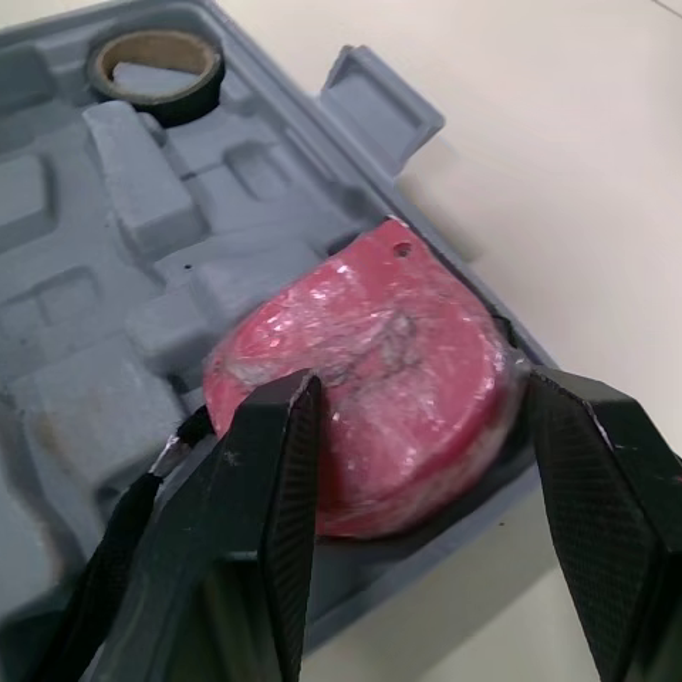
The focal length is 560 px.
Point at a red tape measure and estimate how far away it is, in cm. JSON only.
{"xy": [371, 370], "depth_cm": 10.5}
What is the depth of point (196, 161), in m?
0.163
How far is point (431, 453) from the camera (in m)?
0.094
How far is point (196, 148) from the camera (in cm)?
16.5
